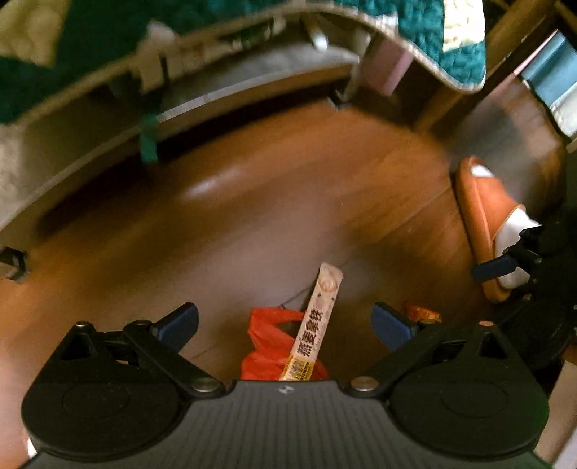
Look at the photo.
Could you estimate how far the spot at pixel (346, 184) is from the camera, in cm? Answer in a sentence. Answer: Relative to the camera, the spot at pixel (346, 184) sits at a depth of 35.7 cm.
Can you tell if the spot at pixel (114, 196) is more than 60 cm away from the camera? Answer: Nope.
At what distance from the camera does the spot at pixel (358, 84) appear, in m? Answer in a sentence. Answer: Relative to the camera, the spot at pixel (358, 84) sits at a depth of 0.350 m.
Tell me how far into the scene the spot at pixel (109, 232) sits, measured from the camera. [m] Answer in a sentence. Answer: Seen from the camera, the spot at pixel (109, 232) lies at a depth of 0.282 m.
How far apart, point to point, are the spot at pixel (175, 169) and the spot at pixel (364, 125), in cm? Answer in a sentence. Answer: The distance of the spot at pixel (175, 169) from the spot at pixel (364, 125) is about 29.6 cm.
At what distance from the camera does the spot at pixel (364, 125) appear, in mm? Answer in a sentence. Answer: The camera is separated from the spot at pixel (364, 125) by 396 mm.
